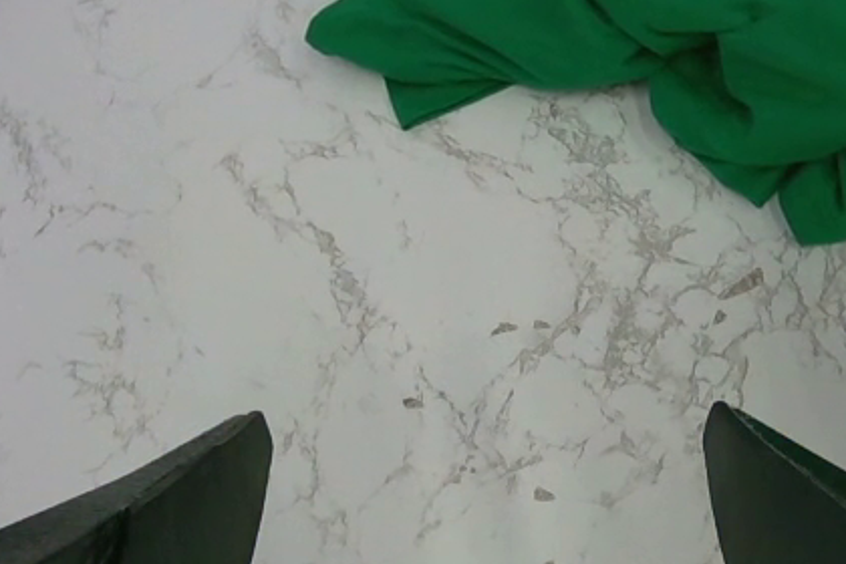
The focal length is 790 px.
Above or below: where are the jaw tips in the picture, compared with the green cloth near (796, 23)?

below

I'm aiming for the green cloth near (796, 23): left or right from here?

right

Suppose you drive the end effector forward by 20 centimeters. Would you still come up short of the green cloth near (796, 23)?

yep

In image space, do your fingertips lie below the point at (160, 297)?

yep

